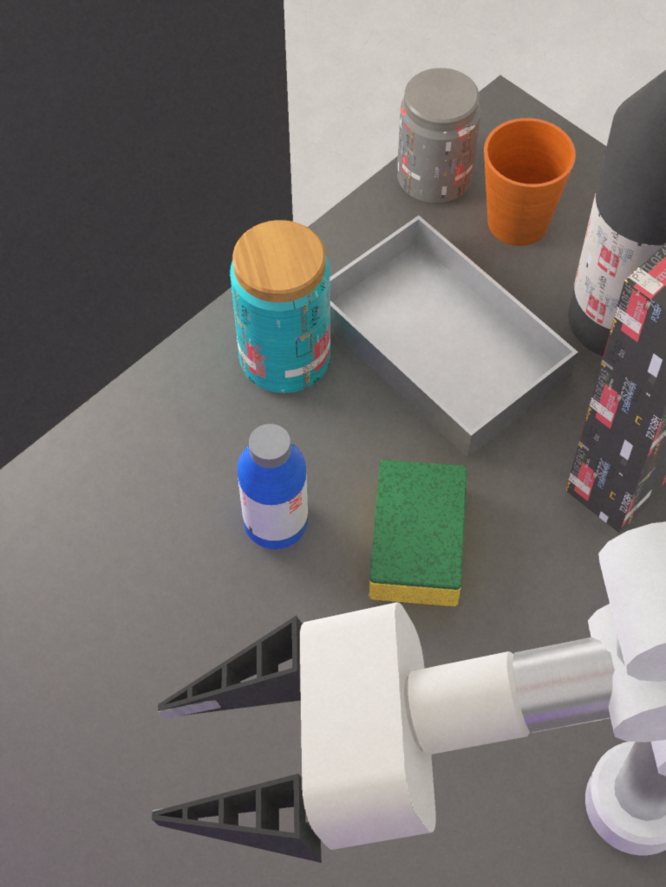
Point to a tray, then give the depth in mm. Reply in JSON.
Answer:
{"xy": [447, 335], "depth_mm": 1234}

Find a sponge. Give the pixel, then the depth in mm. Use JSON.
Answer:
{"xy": [418, 533], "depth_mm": 1098}

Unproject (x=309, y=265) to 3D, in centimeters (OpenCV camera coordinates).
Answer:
(-1.8, -13.6, 109.9)

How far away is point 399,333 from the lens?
48.62 inches

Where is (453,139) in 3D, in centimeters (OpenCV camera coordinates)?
(10.4, -26.2, 123.6)

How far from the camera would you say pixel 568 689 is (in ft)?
2.441

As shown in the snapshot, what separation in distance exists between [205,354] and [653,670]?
61.5cm

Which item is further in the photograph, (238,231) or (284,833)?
(238,231)

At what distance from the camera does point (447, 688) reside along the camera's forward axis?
30.00 inches

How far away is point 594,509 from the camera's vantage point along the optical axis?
1.143 meters

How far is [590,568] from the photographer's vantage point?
44.23 inches

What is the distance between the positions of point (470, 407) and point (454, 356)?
0.173 ft

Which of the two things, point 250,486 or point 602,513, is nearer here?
point 250,486

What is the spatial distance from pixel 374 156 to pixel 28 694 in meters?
1.391

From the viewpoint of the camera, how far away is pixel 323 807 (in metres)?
0.743

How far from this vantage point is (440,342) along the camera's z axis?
123.0cm

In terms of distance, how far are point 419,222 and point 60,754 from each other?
21.49 inches

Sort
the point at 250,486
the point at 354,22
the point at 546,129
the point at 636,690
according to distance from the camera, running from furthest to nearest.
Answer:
the point at 354,22, the point at 546,129, the point at 250,486, the point at 636,690

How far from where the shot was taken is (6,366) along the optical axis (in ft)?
5.443
